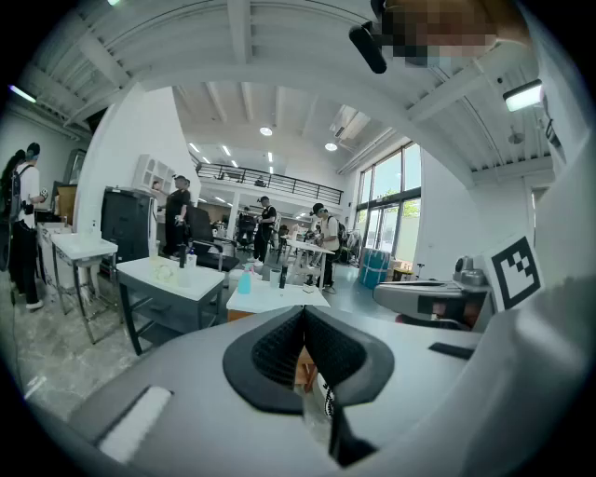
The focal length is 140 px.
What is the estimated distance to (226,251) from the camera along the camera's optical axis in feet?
12.27

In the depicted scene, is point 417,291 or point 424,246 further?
point 424,246

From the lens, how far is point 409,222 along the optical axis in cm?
330.7

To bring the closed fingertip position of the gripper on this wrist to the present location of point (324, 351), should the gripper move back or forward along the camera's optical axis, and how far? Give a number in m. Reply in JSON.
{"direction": "back", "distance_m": 0.032}

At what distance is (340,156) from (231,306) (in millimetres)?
7248

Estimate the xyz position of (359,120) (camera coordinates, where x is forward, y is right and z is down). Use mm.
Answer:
(3616, 1966, -3778)

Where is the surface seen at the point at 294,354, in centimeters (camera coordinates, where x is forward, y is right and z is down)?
(8.7, -0.4, 8.8)

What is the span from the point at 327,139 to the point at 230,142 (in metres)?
4.22

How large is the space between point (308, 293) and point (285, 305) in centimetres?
28.5

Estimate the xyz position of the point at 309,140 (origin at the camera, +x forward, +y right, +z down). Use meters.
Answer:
(5.646, 0.459, -4.362)

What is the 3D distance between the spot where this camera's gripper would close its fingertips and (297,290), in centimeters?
99.9

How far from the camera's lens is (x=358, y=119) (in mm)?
3588

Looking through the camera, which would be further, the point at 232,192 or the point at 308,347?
the point at 232,192

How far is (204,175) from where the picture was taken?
5553 mm

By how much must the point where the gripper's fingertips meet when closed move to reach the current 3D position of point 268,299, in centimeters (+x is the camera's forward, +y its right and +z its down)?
(70.4, -19.7, 33.5)

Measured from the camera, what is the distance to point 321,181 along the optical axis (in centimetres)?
638.9

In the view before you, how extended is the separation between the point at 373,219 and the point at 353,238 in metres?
1.06

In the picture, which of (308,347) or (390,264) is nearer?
(308,347)

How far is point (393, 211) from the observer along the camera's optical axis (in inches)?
156.77

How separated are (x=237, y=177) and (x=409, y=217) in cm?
688.7

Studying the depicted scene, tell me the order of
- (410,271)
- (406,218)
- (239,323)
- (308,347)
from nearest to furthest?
(239,323), (308,347), (410,271), (406,218)

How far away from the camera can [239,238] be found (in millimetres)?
3684

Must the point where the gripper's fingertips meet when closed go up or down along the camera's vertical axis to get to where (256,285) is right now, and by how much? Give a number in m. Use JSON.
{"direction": "down", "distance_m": 0.302}

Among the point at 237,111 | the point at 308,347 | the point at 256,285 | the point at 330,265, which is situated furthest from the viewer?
the point at 237,111

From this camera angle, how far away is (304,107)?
4.07 meters

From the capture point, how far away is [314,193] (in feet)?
21.12

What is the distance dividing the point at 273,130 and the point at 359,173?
4.27 m
